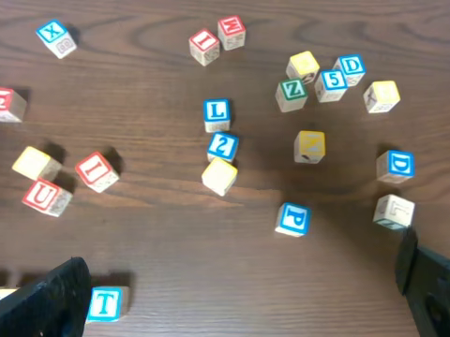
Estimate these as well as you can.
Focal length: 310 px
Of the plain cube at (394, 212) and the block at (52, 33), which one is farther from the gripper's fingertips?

the block

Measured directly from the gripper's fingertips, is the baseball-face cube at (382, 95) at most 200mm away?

no

